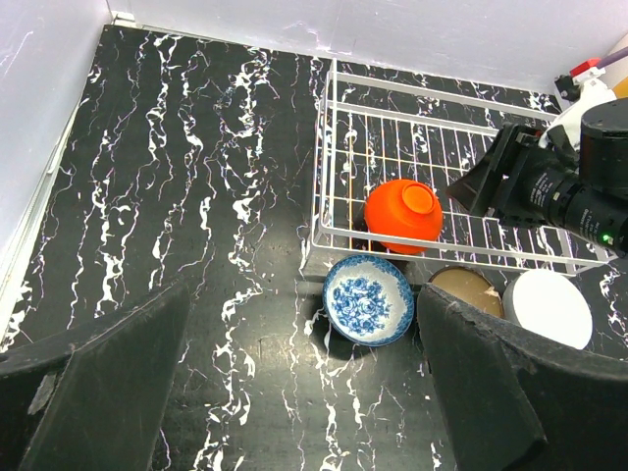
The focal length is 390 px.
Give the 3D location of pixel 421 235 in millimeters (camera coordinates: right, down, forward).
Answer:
(149, -3, 500)

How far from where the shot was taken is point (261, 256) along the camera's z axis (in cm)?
53.4

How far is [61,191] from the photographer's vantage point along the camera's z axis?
51.6cm

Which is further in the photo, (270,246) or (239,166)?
(239,166)

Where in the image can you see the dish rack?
[324, 167]

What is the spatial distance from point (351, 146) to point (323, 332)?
0.317 metres

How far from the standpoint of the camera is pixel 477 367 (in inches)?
3.88

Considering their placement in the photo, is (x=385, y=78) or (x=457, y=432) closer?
(x=457, y=432)

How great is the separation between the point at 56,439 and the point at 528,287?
0.572 metres

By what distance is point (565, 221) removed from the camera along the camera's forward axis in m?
0.341

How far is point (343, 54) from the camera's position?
741 mm

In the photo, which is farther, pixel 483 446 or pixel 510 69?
pixel 510 69

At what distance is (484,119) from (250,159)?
0.471 m

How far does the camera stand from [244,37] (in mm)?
703

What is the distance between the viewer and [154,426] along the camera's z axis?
0.372ft

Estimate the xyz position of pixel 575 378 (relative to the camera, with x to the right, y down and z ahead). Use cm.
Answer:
(4.5, 2.4, 6.4)

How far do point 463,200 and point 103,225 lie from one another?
1.501 ft

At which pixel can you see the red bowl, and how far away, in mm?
(402, 214), 497 mm

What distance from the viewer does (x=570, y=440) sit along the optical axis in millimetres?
66
